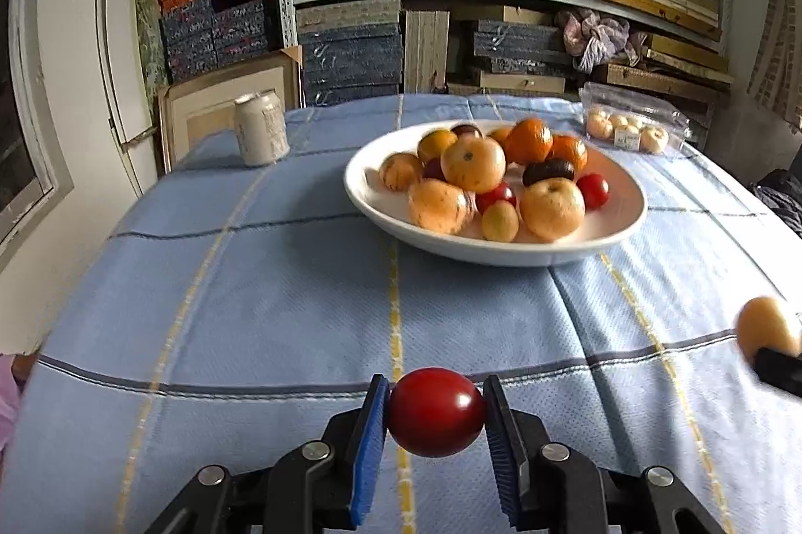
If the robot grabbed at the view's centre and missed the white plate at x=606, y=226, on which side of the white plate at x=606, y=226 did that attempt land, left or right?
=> left
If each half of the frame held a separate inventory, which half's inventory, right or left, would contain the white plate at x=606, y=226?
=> right
